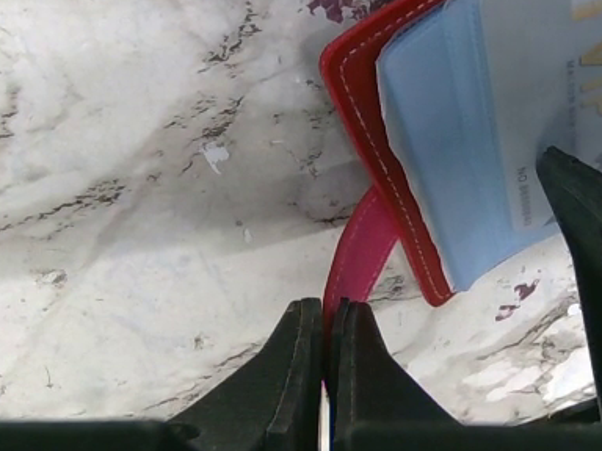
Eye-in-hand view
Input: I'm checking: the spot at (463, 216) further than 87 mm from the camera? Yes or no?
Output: Yes
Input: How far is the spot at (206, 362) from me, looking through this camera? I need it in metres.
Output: I'd say 0.197 m.
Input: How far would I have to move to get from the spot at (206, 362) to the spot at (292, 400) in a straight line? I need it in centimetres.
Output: 11.6 cm
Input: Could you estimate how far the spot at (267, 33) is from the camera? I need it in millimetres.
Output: Around 142 mm.
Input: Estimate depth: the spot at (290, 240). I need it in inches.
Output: It's about 7.0 in away.
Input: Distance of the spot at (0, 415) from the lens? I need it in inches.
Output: 7.3 in or so.
